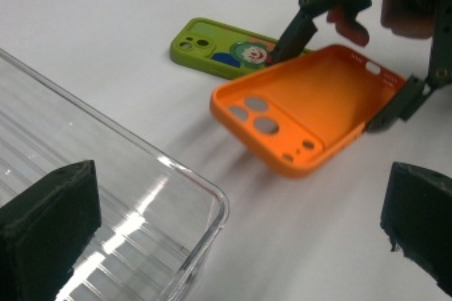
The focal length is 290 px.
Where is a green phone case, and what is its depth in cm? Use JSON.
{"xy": [215, 48], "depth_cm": 28.4}
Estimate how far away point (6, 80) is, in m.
0.24
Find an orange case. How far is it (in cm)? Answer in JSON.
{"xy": [298, 108], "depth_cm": 19.1}
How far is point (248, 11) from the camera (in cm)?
36.5
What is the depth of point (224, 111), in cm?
16.5
